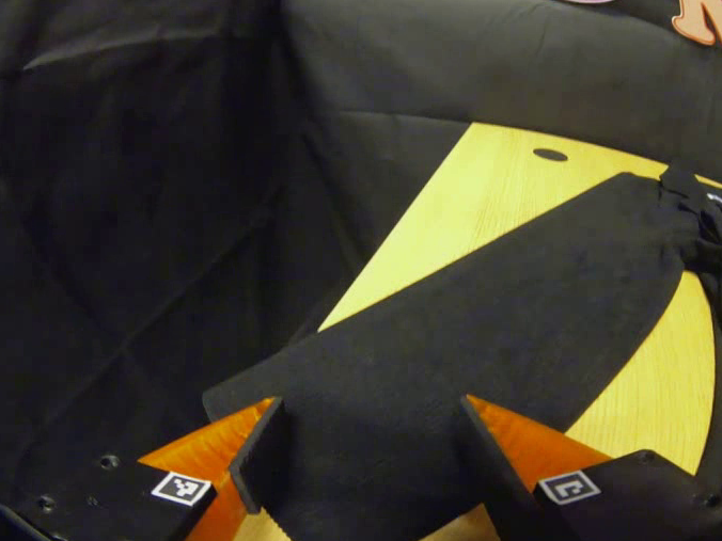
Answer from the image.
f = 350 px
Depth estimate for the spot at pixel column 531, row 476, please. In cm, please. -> approximately 6.8 cm
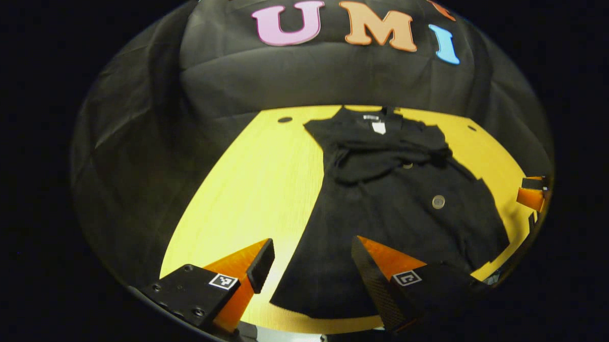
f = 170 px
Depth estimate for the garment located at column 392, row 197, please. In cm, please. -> approximately 21.6 cm
